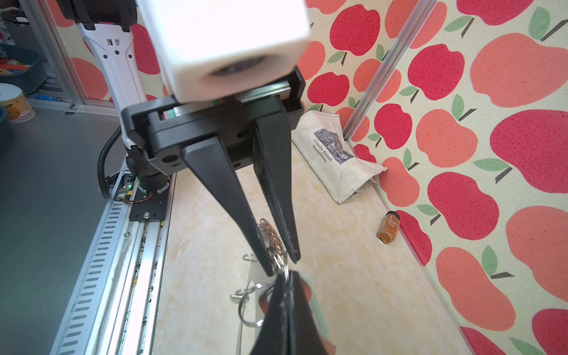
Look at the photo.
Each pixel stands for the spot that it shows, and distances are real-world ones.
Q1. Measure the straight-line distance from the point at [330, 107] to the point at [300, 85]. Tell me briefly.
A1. Straight line: 31.9 inches.

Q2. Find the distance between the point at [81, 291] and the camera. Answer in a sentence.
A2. Its depth is about 14.0 inches.

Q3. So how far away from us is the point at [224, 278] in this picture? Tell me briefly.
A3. Maybe 17.2 inches.

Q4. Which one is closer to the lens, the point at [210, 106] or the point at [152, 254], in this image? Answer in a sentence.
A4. The point at [210, 106] is nearer.

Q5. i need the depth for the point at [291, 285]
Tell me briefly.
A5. Approximately 3.2 inches.

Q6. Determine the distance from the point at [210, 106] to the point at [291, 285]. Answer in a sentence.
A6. I'd say 3.6 inches.

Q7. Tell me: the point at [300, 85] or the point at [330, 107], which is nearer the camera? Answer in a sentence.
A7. The nearer one is the point at [300, 85].

